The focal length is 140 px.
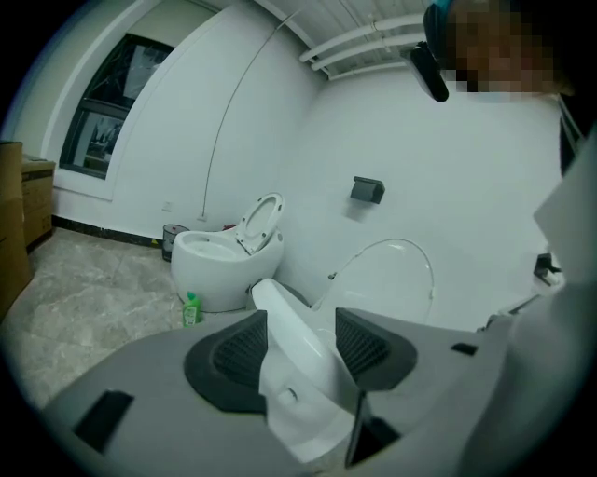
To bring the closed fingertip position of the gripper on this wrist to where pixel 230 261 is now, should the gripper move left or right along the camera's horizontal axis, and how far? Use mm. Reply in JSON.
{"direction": "left", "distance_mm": 355}

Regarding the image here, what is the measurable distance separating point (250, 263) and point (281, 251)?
0.773ft

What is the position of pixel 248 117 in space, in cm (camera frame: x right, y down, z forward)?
(-49.8, -114.2, 104.1)

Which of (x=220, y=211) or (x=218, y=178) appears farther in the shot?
(x=220, y=211)

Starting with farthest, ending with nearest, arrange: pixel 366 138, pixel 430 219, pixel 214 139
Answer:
pixel 214 139, pixel 366 138, pixel 430 219

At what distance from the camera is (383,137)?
77.1cm

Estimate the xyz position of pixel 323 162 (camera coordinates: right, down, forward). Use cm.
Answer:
(18.5, -64.0, 109.3)

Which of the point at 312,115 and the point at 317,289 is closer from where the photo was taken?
the point at 317,289

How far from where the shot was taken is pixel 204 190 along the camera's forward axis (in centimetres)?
108.9

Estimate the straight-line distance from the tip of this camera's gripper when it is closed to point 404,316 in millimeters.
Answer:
474

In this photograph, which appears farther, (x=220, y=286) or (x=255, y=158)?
(x=255, y=158)

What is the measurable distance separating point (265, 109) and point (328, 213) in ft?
4.104

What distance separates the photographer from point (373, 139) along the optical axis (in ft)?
2.697

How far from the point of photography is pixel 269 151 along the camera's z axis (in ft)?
4.317

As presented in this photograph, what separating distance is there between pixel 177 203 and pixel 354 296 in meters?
1.458

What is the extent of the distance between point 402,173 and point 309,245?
2.552ft

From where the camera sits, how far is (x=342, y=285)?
511 mm

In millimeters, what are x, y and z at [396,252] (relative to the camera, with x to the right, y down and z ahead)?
(336, 49, 438)

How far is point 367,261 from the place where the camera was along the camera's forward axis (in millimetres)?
493

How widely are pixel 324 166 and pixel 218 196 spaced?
39.26 inches

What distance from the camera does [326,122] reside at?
1.157 meters

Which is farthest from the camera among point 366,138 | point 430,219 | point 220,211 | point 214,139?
point 220,211

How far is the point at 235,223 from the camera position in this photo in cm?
140.6

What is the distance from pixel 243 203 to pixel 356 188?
111.4 centimetres

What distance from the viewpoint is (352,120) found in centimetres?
96.1

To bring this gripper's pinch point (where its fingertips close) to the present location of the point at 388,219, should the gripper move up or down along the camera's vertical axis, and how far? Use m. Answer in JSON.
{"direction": "up", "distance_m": 0.159}

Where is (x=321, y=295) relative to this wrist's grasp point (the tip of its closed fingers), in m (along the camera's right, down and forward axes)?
(0.126, 0.333, 0.784)
